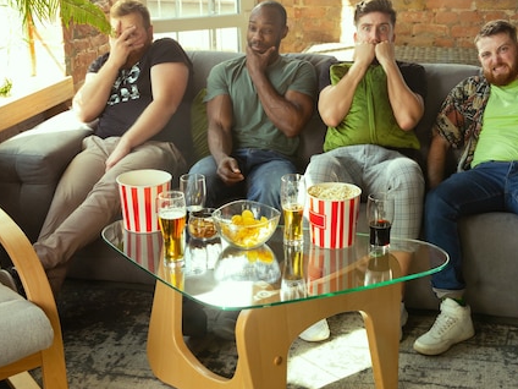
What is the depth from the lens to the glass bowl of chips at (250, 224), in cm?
223.4
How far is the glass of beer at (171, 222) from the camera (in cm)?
217.0
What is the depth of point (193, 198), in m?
2.299
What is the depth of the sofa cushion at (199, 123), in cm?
328.1
